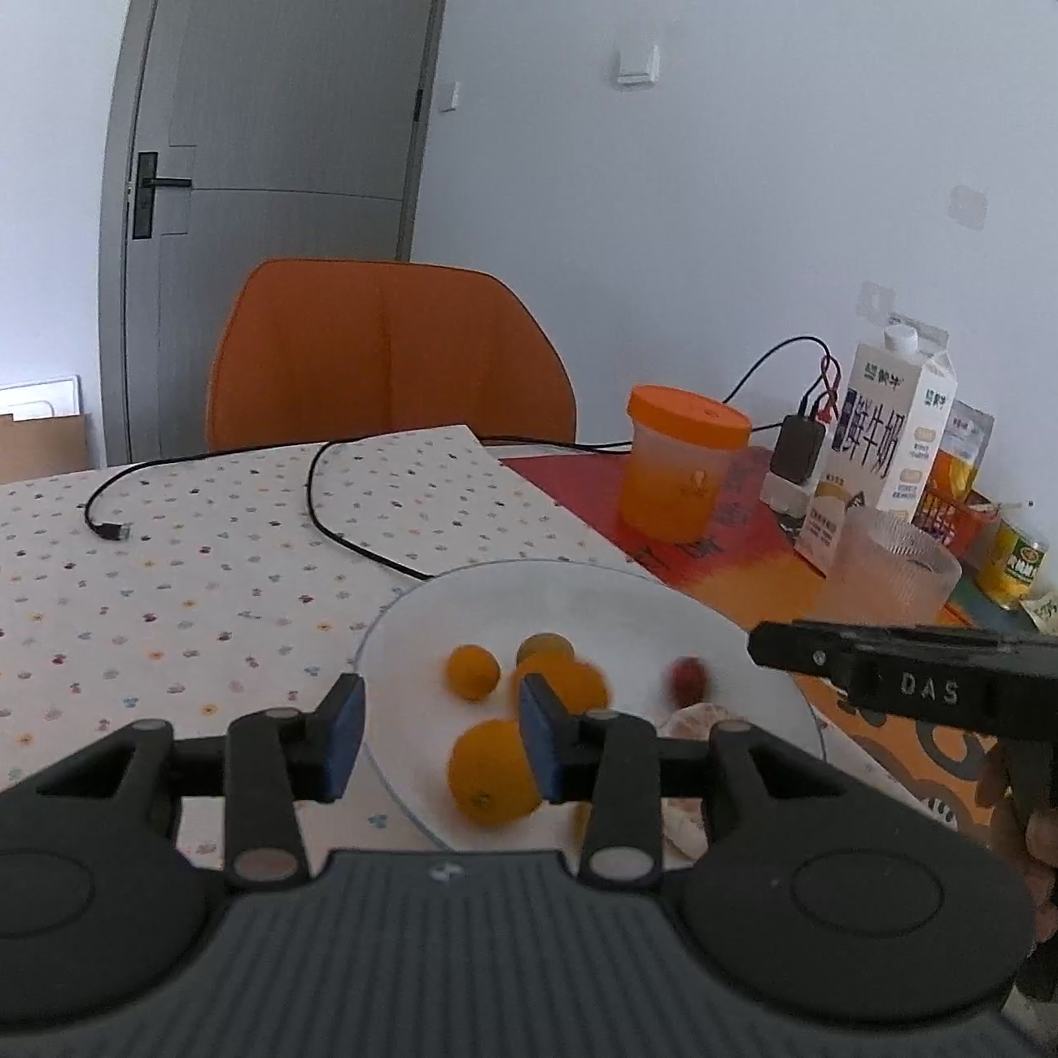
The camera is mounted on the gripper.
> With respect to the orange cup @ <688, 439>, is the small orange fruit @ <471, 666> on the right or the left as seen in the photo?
left
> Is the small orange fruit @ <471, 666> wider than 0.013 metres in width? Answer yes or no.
yes
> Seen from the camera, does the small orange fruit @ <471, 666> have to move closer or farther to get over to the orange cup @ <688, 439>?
farther
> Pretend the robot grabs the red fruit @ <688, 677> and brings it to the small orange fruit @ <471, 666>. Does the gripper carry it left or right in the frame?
left
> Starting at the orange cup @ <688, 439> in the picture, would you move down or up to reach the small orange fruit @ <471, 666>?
down
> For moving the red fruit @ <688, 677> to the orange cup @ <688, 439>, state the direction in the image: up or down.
up
